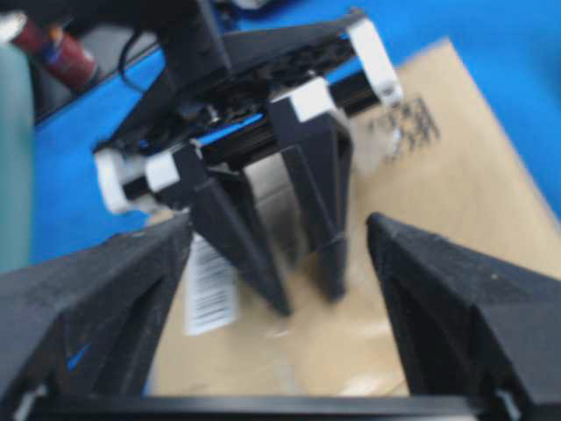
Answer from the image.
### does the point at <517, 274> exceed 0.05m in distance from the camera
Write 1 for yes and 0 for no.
1

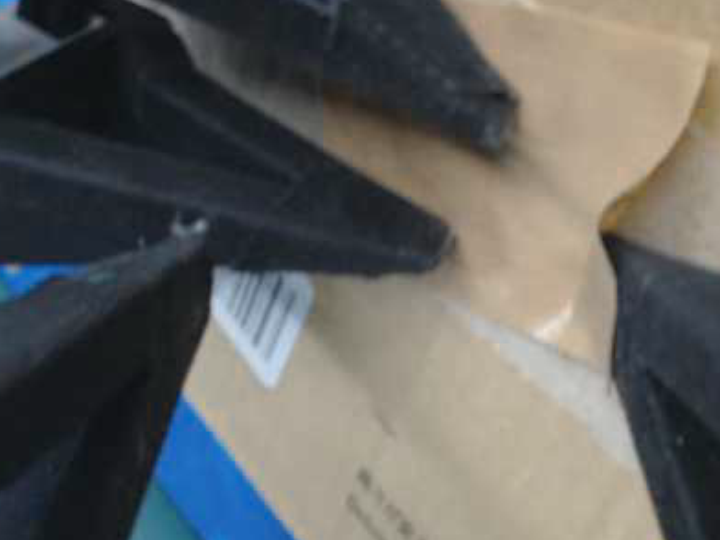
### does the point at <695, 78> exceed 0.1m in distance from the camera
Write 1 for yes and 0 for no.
1

